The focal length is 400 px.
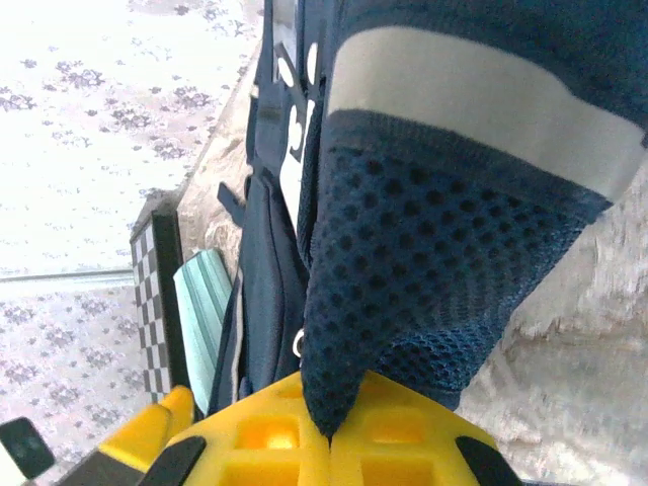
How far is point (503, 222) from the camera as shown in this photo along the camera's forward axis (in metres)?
0.057

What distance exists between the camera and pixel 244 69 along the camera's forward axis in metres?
0.510

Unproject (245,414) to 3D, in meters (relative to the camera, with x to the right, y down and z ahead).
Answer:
(-0.015, 0.031, 0.072)

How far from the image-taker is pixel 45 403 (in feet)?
2.412

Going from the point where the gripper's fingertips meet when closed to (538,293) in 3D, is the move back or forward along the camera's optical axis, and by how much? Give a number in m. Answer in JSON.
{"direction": "forward", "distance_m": 0.126}

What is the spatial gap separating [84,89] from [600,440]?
579mm

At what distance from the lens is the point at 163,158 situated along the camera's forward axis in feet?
2.037

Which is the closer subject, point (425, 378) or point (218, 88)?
point (425, 378)

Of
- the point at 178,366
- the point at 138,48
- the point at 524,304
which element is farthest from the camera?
the point at 178,366

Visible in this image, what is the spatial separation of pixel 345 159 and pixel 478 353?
7.2cm

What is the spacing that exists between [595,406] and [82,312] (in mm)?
918

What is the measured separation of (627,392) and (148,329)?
69.8cm

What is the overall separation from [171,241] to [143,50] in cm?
31.6

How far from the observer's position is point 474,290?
63mm

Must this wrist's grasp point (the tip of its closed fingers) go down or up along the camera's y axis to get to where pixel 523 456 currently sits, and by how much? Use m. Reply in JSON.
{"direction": "down", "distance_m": 0.088}

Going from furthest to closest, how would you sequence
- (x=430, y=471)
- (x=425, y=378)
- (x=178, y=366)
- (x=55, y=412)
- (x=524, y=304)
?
(x=55, y=412) → (x=178, y=366) → (x=524, y=304) → (x=425, y=378) → (x=430, y=471)

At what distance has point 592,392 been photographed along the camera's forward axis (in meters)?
0.199

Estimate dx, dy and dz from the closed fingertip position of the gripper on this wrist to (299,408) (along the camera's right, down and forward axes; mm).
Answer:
(-6, -5, -20)

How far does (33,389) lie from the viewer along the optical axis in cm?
73.6

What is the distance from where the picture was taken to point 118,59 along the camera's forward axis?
447 mm

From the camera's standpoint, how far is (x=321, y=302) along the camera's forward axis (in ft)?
0.197

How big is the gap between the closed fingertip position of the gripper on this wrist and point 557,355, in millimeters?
174

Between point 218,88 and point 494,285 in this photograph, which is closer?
point 494,285

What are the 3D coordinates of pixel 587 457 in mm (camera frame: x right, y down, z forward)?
(136, 110, 202)

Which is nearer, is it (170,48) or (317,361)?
(317,361)

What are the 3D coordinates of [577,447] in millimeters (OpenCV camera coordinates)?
(132, 107, 206)

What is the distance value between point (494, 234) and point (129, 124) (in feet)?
1.917
